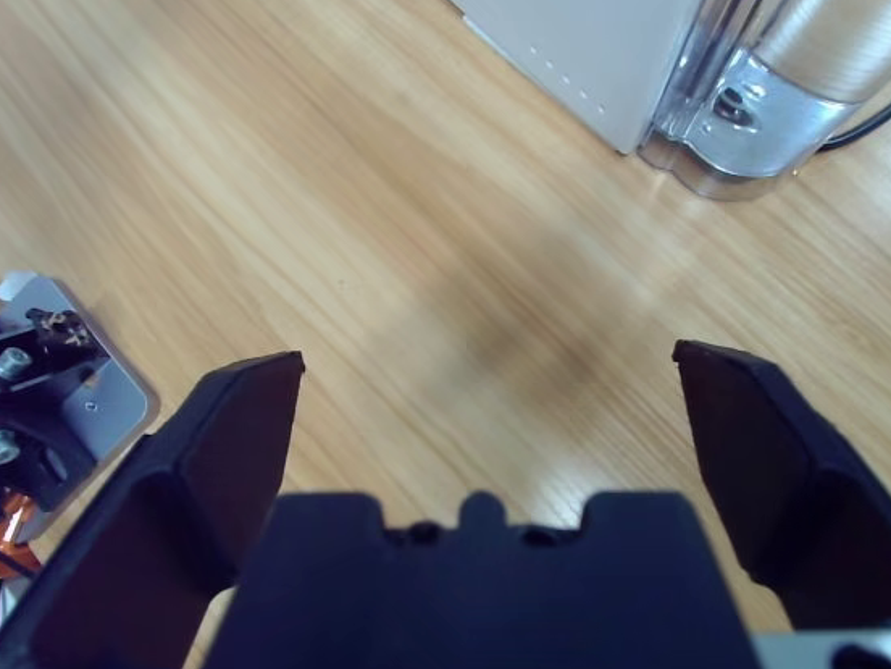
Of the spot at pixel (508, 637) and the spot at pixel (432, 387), the spot at pixel (432, 387) is lower.
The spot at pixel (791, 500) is 16 centimetres above the work surface.
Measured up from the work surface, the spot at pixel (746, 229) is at 0 centimetres.
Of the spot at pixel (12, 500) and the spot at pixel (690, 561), the spot at pixel (12, 500) is lower.
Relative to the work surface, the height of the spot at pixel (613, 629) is 19 centimetres.
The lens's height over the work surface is 25 centimetres.
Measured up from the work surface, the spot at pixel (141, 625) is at 17 centimetres.
